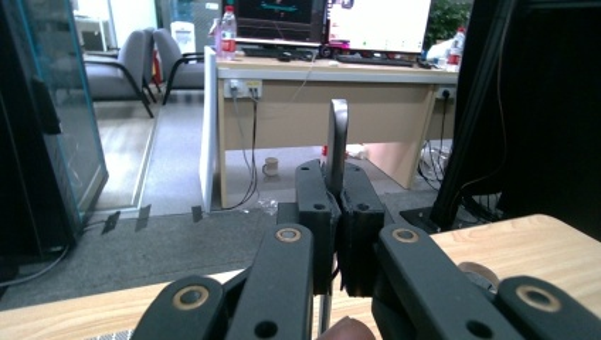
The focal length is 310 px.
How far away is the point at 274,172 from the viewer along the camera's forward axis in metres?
2.026

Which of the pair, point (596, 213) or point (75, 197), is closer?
point (596, 213)

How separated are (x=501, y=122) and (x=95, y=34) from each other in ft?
14.950

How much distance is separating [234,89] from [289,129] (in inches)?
13.33

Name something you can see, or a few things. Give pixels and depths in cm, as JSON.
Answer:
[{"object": "metal utensil", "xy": [336, 138], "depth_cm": 8.9}]

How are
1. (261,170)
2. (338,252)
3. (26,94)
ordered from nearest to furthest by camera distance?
(338,252) < (26,94) < (261,170)

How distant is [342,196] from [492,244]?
17.91 inches

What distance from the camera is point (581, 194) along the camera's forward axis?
111.4cm

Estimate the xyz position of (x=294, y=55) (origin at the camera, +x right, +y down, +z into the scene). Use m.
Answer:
(-0.024, -0.590, 1.597)

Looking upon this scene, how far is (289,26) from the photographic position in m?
1.745

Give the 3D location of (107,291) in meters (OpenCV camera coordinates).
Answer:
(-0.690, 0.440, 1.096)

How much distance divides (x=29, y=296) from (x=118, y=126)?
6.159 feet

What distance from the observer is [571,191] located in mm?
1142

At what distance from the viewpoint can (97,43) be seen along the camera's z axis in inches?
154.16

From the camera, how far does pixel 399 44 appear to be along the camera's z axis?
1.870 meters

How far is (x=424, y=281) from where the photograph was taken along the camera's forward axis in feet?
0.188

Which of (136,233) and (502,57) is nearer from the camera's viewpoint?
(502,57)

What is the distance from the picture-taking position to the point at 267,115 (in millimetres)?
1473
